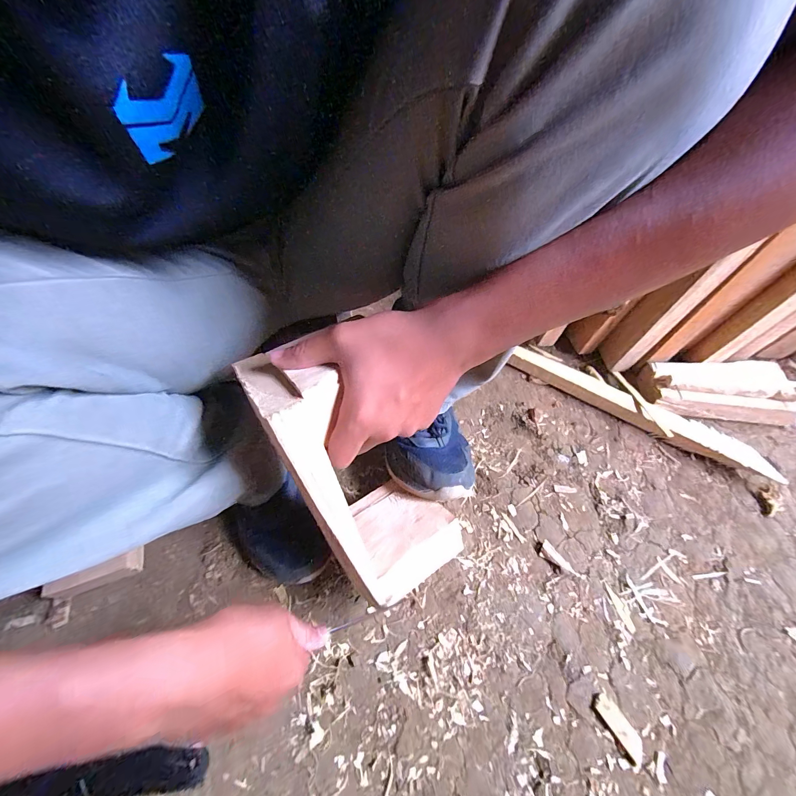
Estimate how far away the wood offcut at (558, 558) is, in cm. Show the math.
Edge pixels: (543, 540), (579, 577)
Actual span: about 6.5 cm
Span in the image = sqrt((579 - 543)^2 + (577 - 540)^2) = 52 px
Focal length: about 350 px
Depth = focal length * actual span / span in the image = 350 * 6.5 / 52 = 43.8 cm
